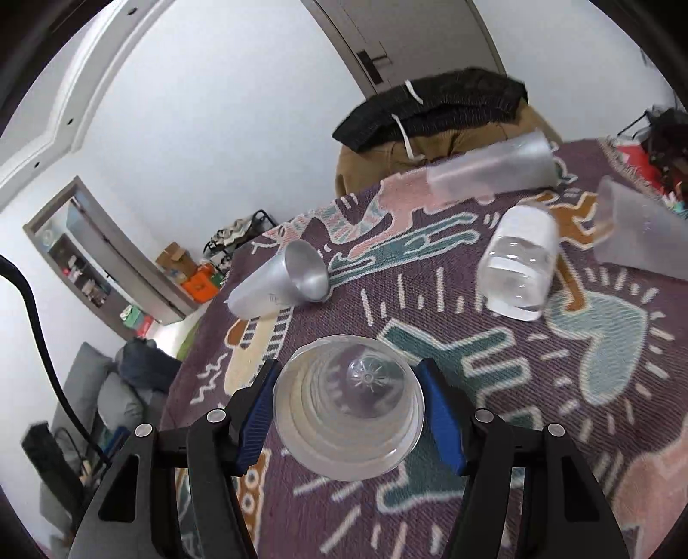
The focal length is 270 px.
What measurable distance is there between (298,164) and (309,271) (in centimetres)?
150.5

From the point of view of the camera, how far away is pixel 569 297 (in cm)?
17.9

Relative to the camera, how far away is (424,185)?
369 mm

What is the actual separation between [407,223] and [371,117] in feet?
1.16

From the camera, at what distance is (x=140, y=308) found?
276.6 cm

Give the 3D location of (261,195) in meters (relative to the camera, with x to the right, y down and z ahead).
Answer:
(-0.628, -0.731, 1.754)

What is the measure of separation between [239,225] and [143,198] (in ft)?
3.67

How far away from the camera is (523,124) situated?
358 millimetres

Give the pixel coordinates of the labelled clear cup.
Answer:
[349,406]

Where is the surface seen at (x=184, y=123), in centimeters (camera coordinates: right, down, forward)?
(-115.2, -121.3, 129.8)

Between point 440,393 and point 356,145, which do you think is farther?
point 356,145

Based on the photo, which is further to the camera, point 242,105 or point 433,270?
point 242,105

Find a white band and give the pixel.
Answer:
[518,262]

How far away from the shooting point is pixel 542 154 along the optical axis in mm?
226

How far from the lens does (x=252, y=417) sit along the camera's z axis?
77 mm

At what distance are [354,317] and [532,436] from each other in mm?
246

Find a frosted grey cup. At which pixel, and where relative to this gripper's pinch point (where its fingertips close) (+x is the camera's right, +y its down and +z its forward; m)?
(282,279), offset (-0.079, -0.056, 0.176)

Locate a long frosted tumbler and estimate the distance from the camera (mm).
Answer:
(490, 170), 287 mm

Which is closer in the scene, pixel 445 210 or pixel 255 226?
pixel 445 210

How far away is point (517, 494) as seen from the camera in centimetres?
11.2

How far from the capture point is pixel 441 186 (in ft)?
1.10
